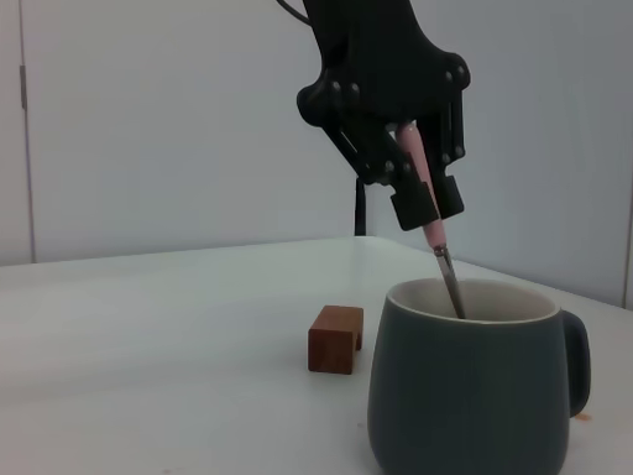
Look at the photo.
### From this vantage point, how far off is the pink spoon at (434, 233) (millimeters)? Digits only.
386

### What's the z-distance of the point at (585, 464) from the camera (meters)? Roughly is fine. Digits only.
0.39

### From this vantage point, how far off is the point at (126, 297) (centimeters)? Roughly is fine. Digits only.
68

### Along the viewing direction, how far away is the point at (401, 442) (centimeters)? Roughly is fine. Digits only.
34

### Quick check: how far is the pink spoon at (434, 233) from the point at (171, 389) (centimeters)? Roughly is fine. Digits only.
20

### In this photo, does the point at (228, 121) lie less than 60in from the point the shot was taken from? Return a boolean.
True

